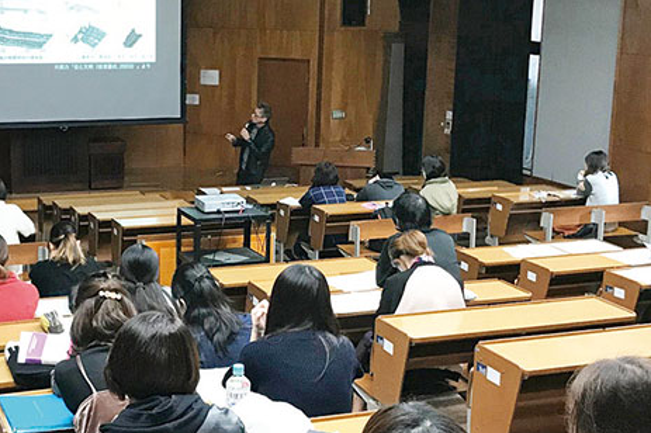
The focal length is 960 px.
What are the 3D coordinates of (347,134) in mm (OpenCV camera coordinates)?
(267, -1020, 12009)

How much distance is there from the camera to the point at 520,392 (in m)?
4.07

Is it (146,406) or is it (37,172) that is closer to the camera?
(146,406)

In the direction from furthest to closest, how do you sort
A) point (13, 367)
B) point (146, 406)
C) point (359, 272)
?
point (359, 272) → point (13, 367) → point (146, 406)

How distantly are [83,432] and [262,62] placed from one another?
945cm

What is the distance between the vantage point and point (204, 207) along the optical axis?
23.7 feet

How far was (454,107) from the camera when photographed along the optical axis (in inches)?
452

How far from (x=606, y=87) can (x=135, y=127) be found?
5418mm

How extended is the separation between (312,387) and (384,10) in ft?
29.1

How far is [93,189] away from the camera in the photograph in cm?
1093

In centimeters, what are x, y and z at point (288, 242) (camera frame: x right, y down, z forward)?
(-32, 22, 827)

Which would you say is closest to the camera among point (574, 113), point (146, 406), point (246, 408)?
point (146, 406)

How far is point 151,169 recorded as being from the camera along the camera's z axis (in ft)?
39.1

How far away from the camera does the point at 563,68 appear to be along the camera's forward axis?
34.6 ft

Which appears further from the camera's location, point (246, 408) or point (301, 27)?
point (301, 27)

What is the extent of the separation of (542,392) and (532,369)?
391 mm

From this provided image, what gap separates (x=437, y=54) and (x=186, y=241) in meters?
5.03

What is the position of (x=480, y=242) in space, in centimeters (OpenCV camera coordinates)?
(141, 24, 918)

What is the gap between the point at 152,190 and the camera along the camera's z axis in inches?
435

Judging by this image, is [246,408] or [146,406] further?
[246,408]

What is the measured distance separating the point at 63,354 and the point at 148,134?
26.8ft

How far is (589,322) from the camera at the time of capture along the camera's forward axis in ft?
15.3

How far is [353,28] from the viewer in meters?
11.8
